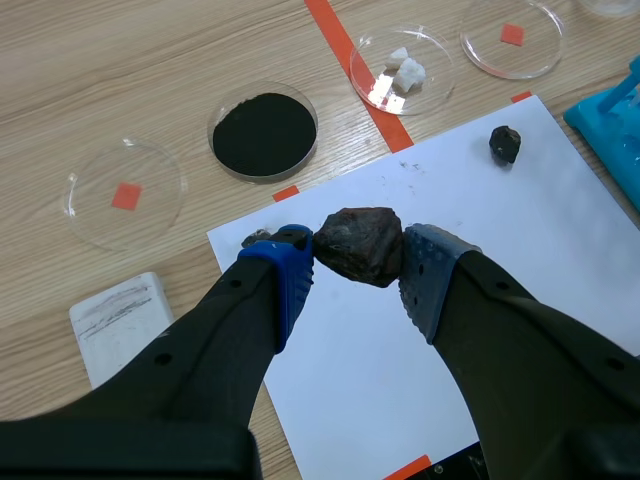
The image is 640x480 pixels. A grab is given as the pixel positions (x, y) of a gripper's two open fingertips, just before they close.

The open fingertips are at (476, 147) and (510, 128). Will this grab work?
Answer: Yes

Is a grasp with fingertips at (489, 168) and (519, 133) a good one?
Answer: Yes

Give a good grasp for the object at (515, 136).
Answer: [[476, 145], [527, 151]]

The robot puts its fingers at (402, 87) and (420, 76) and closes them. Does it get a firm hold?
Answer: No

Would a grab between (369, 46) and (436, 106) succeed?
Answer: Yes

